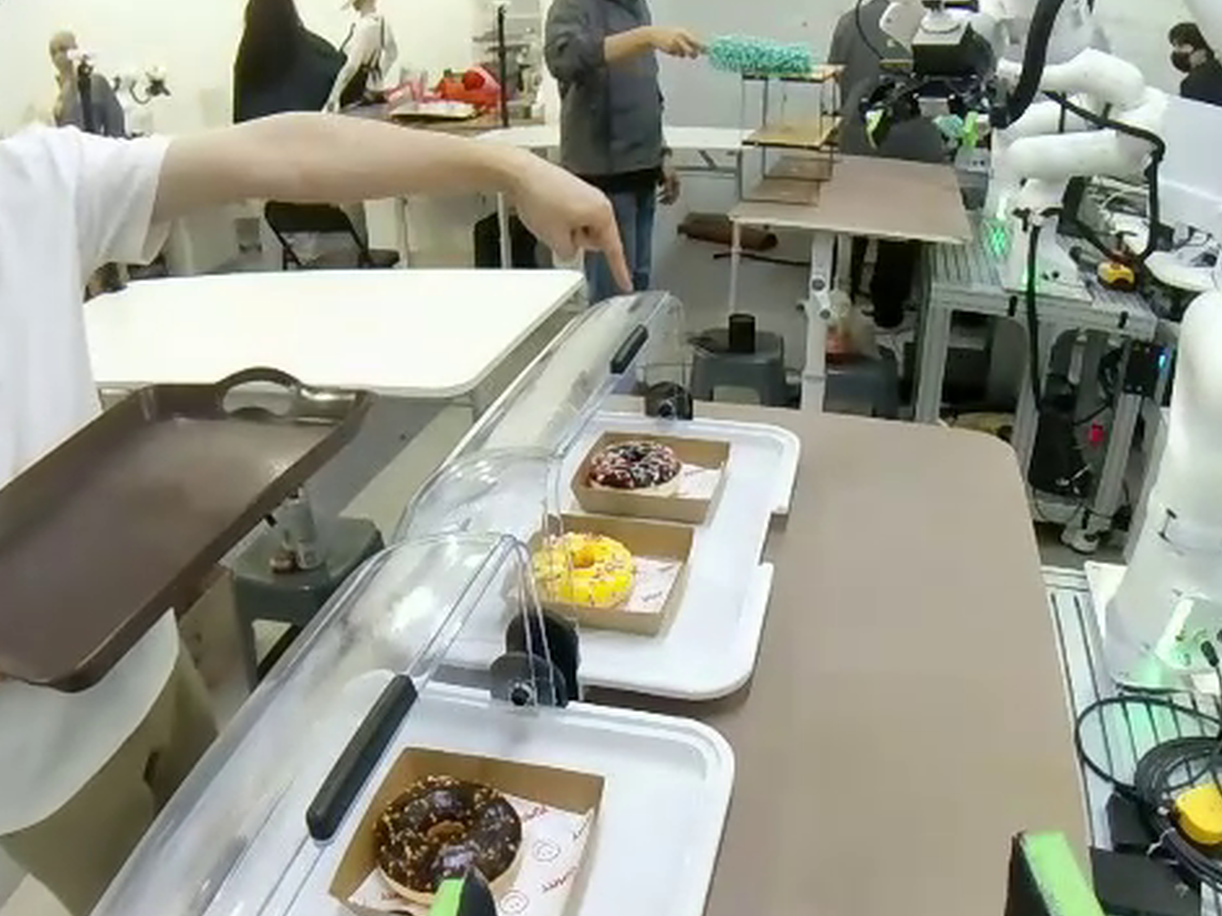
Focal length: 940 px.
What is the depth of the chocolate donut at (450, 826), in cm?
58.6
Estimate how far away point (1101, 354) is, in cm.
254.6
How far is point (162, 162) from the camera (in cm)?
66.5
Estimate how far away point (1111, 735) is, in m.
0.875
